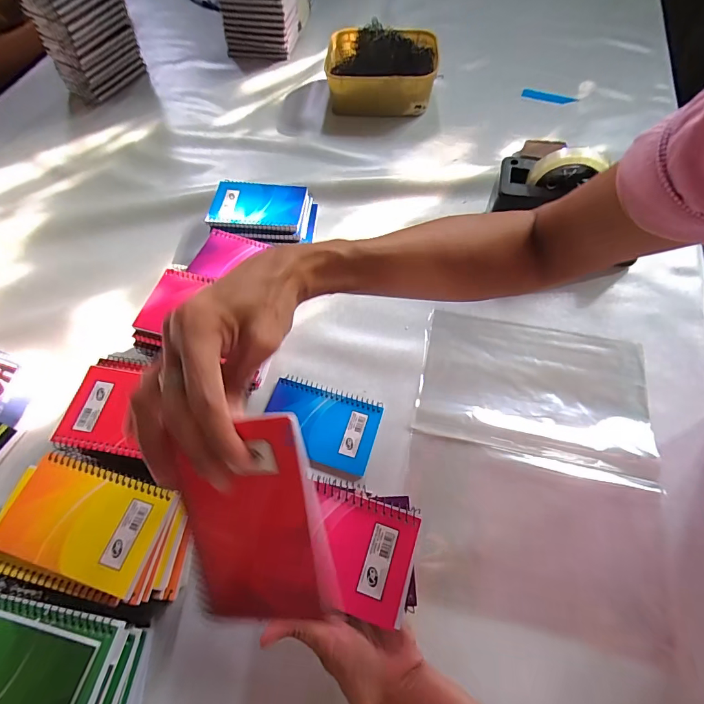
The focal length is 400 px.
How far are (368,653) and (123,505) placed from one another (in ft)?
0.75

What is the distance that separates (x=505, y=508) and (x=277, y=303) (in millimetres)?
327

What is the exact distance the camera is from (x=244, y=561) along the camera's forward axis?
23.0 cm

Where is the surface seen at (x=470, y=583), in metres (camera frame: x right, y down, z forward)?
(0.111, 0.216, 0.370)

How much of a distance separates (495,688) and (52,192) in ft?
2.89

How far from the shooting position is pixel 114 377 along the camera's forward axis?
0.40 metres

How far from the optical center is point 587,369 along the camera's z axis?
47.2 centimetres

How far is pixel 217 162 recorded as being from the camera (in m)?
0.69

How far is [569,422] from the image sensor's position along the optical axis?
17.50 inches

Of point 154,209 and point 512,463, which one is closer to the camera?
point 512,463

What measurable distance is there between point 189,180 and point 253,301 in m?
0.57

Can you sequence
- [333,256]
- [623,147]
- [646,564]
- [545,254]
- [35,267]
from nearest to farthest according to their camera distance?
[333,256]
[545,254]
[646,564]
[35,267]
[623,147]

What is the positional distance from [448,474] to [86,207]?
2.219 feet

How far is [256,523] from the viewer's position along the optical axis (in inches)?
8.78

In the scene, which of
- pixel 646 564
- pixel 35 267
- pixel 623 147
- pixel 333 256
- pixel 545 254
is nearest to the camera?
pixel 333 256

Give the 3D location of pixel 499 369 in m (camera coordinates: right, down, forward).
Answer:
(0.177, 0.021, 0.477)

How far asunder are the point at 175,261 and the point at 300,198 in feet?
0.67

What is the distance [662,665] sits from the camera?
34.0cm

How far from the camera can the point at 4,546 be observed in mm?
329

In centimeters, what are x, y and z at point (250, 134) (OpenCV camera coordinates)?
(-19.0, -40.5, 73.8)

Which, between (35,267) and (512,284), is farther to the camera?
(35,267)

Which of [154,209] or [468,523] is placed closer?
[468,523]

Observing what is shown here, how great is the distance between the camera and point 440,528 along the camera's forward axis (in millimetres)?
394
